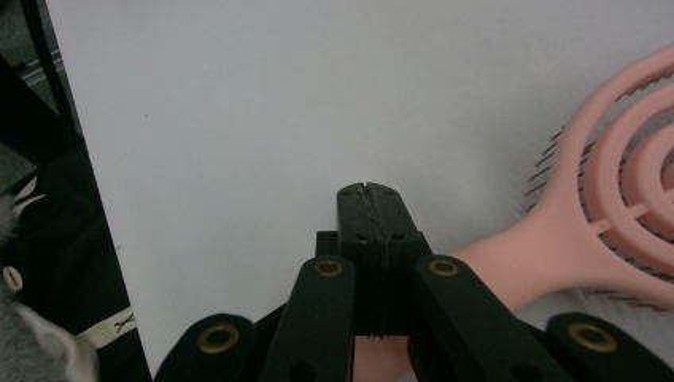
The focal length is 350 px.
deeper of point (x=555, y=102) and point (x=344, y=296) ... point (x=555, y=102)
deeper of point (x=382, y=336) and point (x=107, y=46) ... point (x=107, y=46)
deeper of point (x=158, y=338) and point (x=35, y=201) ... point (x=35, y=201)
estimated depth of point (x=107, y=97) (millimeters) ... 166
